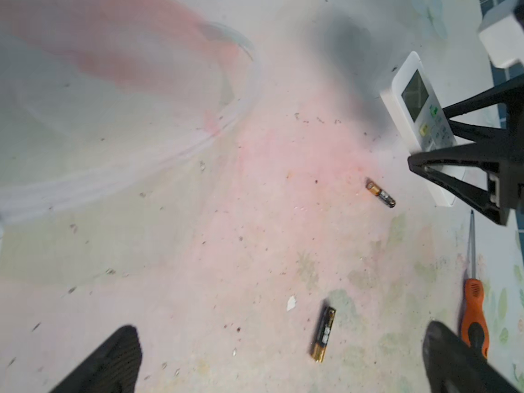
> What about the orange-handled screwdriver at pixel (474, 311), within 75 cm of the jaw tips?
Yep
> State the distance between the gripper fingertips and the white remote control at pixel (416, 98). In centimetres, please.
The gap is 22.4 cm.
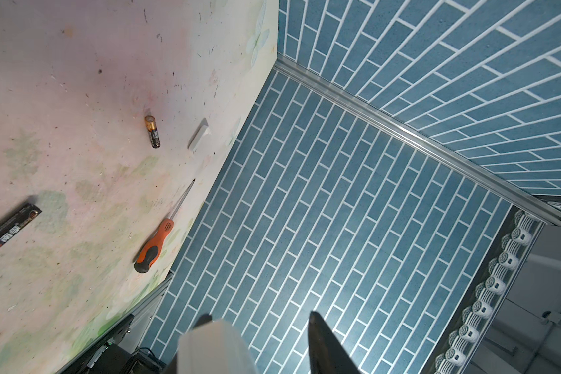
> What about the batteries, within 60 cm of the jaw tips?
Yep
